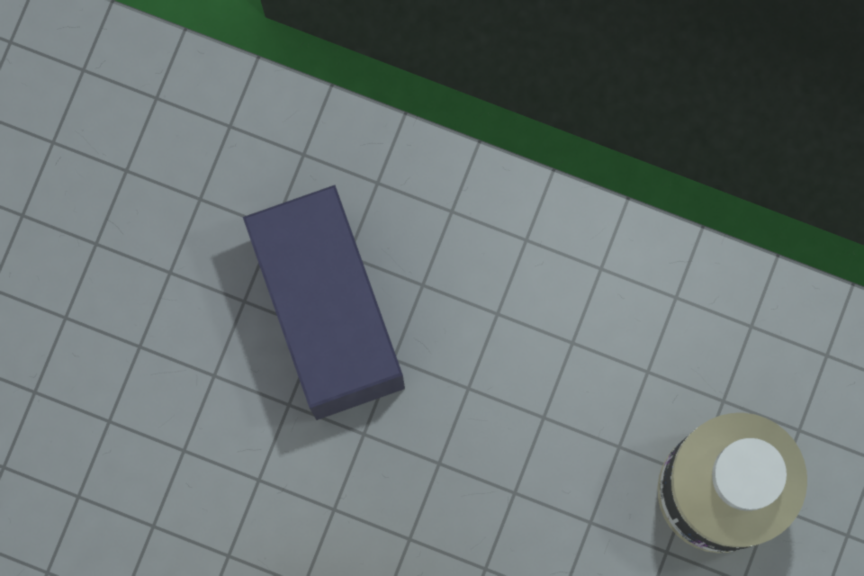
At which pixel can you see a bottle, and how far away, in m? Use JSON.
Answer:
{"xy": [733, 483], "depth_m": 1.046}

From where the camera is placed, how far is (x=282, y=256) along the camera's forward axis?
1117 millimetres

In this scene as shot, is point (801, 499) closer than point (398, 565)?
Yes

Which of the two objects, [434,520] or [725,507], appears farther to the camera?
[434,520]

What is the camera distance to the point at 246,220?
3.673 ft

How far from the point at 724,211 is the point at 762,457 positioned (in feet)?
3.637

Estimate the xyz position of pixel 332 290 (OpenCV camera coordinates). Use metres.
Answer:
(-0.045, 0.001, 1.115)

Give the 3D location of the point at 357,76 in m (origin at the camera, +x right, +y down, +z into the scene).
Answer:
(-0.065, -0.184, 2.159)

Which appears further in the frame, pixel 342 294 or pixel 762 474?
pixel 342 294

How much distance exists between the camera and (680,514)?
3.584 ft

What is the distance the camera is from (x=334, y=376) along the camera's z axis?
1109 millimetres

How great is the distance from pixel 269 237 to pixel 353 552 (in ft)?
0.516

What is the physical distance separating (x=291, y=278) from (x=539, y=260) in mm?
132

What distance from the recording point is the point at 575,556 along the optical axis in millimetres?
1161

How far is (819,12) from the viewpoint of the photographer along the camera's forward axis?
1542 mm

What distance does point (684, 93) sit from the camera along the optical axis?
1865 mm

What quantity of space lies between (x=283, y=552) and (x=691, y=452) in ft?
0.681

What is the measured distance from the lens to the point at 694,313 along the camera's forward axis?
117.7 centimetres
